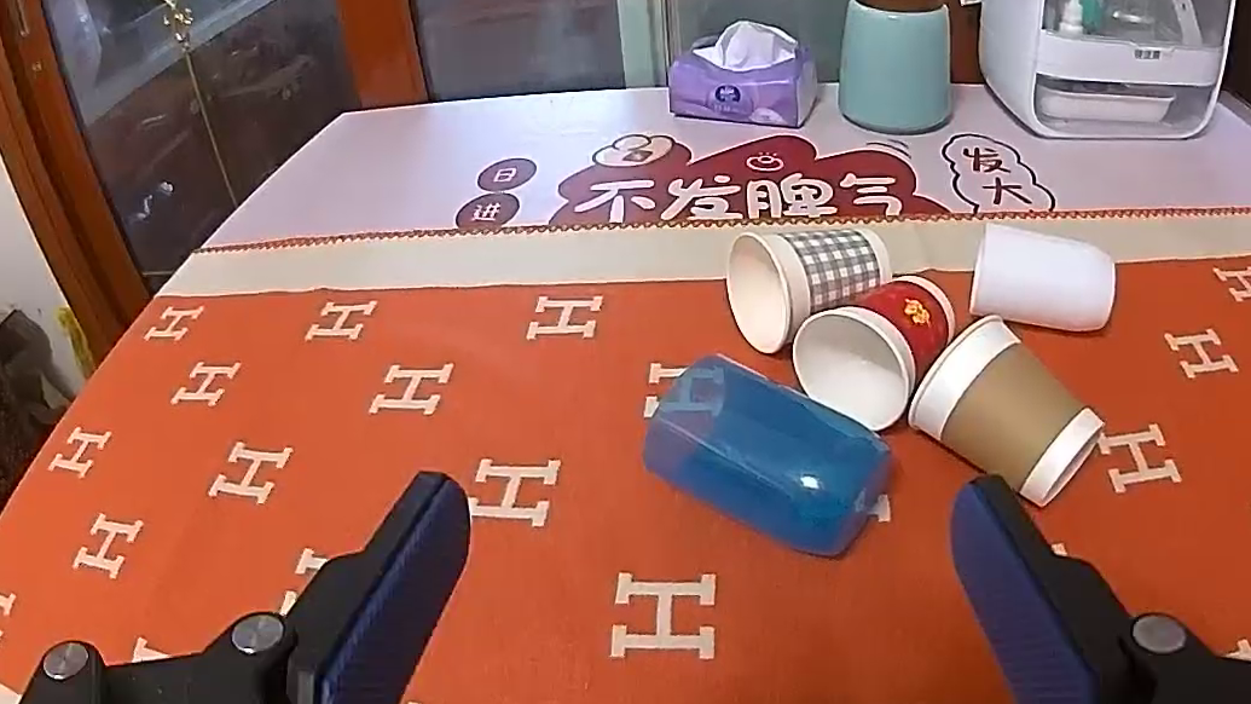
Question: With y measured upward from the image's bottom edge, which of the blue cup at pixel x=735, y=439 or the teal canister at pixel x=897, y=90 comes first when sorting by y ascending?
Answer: the blue cup

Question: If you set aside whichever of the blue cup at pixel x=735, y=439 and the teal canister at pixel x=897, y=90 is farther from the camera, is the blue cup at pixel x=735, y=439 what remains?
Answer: yes

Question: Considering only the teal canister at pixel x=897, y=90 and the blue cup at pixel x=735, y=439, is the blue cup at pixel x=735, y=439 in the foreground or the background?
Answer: the foreground

